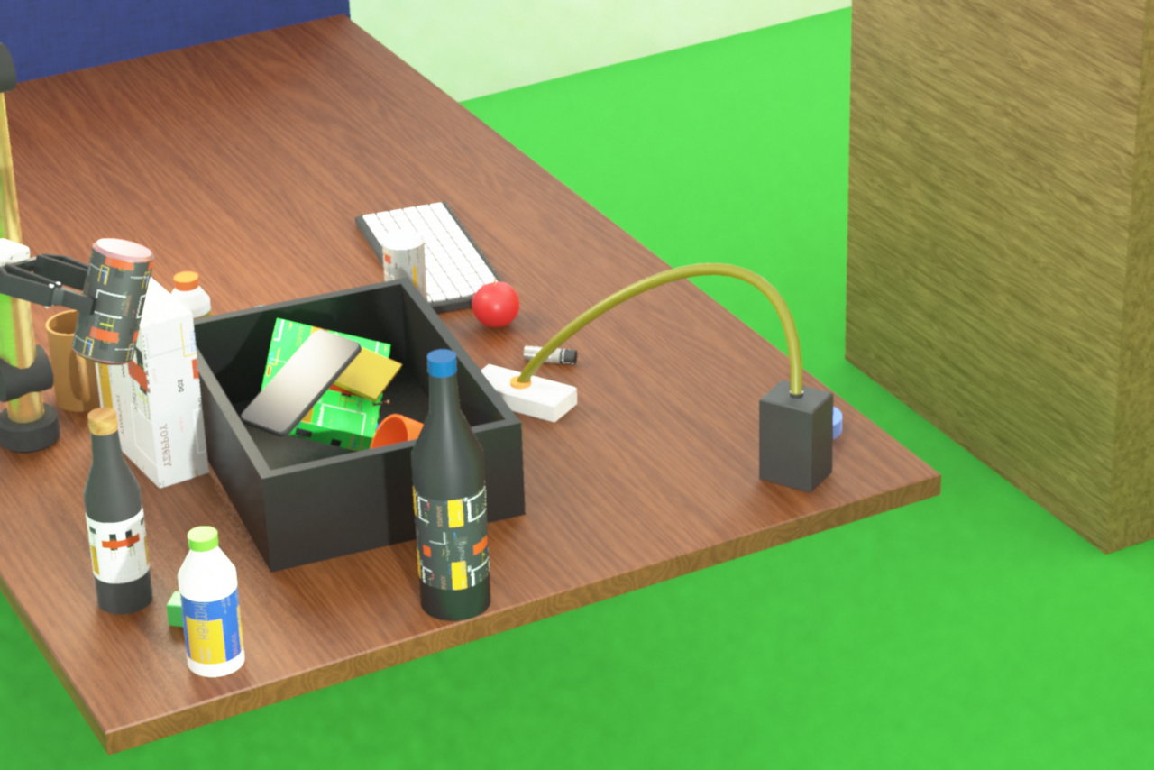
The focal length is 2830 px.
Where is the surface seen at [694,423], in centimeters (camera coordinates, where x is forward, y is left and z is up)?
(339.1, -14.1, -4.6)

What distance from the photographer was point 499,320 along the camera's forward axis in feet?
11.800

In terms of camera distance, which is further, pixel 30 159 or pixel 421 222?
pixel 30 159

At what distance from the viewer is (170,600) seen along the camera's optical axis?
9.938 feet

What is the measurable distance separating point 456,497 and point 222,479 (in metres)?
0.435

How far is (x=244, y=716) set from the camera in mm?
4100

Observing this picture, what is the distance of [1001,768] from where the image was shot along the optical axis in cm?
393.8

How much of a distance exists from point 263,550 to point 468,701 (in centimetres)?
103.5

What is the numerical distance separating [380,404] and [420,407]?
13.6 centimetres

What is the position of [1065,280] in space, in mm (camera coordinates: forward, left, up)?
(4319, -744, 159)

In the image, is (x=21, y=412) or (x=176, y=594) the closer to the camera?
(x=176, y=594)

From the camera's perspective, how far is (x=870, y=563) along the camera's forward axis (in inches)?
173.67

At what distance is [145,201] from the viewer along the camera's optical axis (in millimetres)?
3992

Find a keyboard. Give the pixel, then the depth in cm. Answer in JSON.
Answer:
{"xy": [444, 252], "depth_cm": 378.1}

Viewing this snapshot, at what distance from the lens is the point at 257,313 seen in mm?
3417

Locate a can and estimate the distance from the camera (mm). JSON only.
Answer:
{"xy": [115, 301], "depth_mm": 2980}

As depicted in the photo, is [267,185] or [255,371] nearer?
[255,371]

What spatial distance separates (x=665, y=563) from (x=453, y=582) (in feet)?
0.853

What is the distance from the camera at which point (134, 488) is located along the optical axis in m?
3.008
